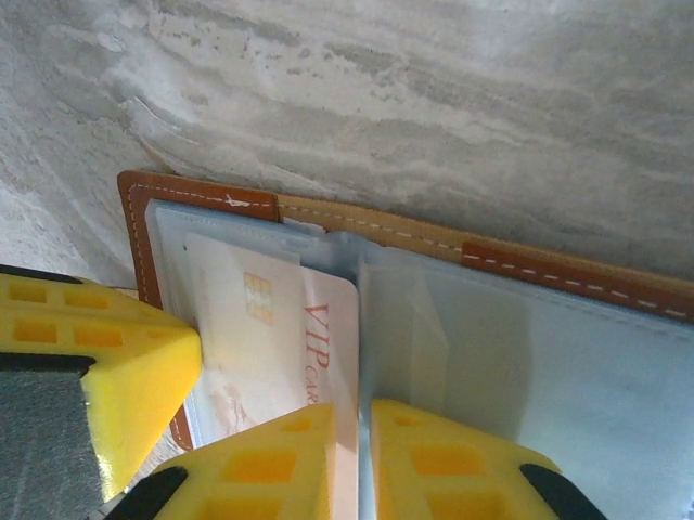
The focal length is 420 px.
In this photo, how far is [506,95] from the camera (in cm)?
6.6

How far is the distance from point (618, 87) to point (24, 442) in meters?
0.118

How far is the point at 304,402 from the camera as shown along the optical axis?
0.333 ft

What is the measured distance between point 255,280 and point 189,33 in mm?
57

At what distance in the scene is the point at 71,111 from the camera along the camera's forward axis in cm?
12.8

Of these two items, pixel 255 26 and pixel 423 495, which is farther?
pixel 255 26

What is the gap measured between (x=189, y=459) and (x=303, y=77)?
72mm

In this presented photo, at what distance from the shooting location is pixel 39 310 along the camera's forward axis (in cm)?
9.7

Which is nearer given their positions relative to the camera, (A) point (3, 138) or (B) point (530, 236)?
(B) point (530, 236)

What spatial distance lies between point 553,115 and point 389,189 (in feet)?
0.100

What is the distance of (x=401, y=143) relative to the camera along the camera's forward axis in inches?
3.04

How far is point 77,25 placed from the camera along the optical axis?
0.112m

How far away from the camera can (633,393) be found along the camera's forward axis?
0.210ft

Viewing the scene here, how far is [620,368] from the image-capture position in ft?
0.210

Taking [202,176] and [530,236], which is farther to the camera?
[202,176]

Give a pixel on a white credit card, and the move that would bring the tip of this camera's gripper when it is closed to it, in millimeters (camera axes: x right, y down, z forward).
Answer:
(271, 337), offset (-19, -17, 8)

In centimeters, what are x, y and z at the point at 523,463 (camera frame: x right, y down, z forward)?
(2.6, 3.1, 6.4)

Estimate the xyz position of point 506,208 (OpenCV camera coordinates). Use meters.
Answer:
(0.027, -0.009, 0.072)
